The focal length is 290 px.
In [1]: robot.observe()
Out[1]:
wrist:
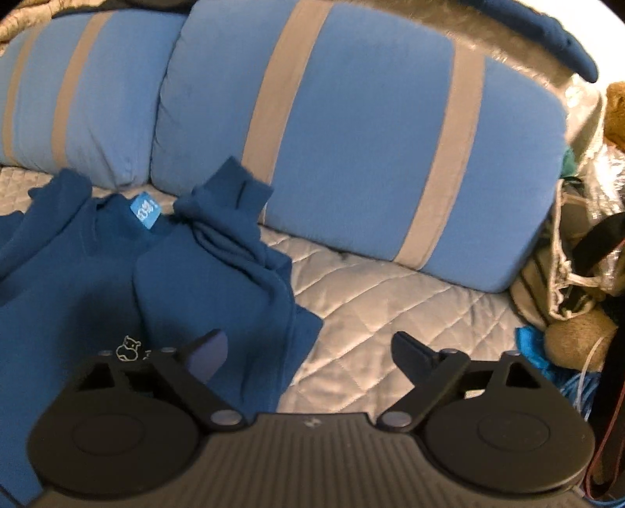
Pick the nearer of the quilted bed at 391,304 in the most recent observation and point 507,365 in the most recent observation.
Point 507,365 in the most recent observation

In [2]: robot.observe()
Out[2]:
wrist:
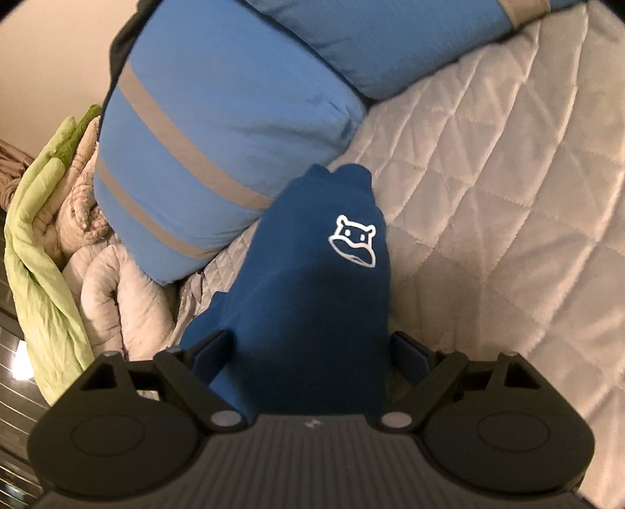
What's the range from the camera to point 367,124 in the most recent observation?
0.256 metres

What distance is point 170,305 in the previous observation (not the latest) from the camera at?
0.255 metres

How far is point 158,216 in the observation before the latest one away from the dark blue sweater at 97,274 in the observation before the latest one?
0.111 metres

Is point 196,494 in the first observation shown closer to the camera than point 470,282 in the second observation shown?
Yes

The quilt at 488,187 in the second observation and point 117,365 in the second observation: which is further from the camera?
The quilt at 488,187 in the second observation

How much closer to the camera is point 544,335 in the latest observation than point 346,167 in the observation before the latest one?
0.227 metres

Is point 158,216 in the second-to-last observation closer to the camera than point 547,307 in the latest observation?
No

